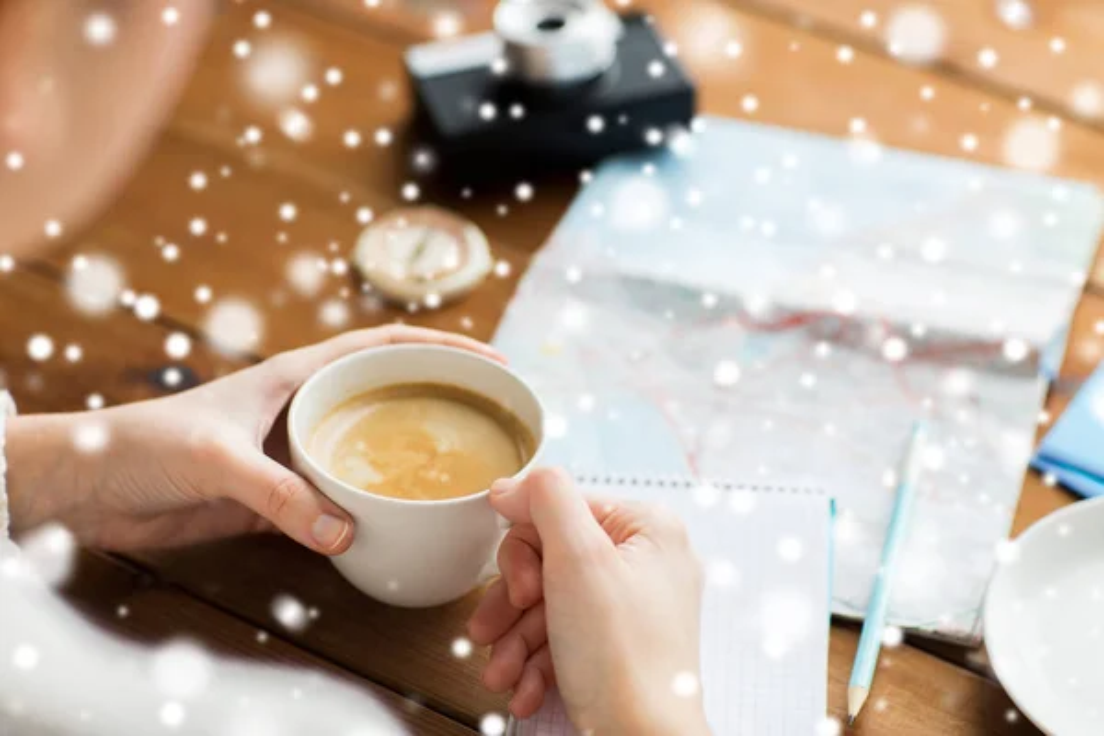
object width the white coffee cup seen at (403, 525) (mm): 92
the white coffee cup seen at (403, 525) depth estimate (mm): 667
